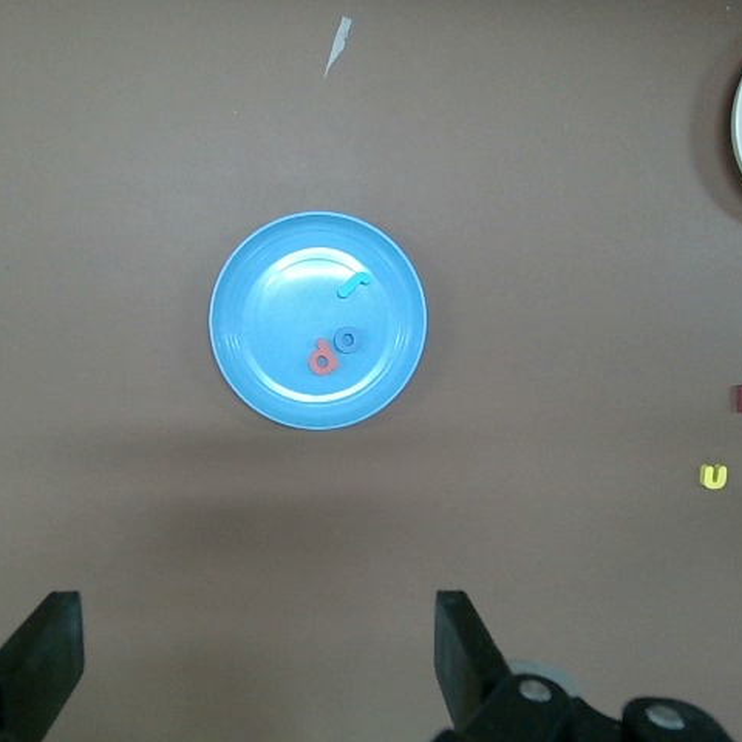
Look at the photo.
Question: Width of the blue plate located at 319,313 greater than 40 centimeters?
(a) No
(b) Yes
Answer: a

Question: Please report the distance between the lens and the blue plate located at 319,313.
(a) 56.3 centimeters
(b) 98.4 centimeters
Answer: a

